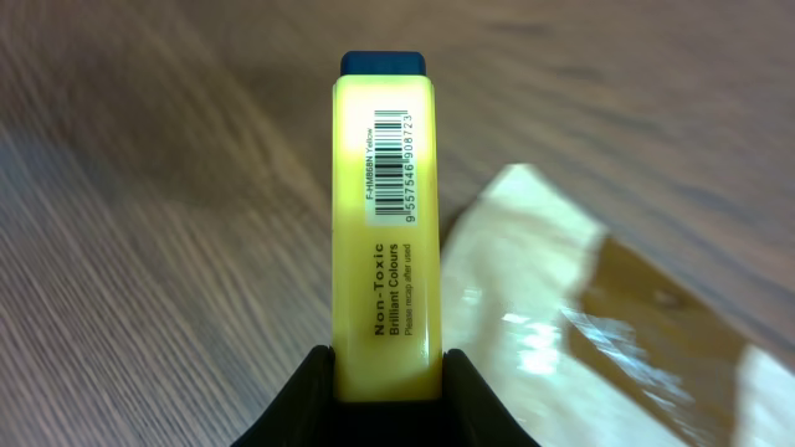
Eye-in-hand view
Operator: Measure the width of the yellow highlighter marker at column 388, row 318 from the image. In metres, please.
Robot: 0.023 meters
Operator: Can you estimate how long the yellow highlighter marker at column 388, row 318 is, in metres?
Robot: 0.078 meters
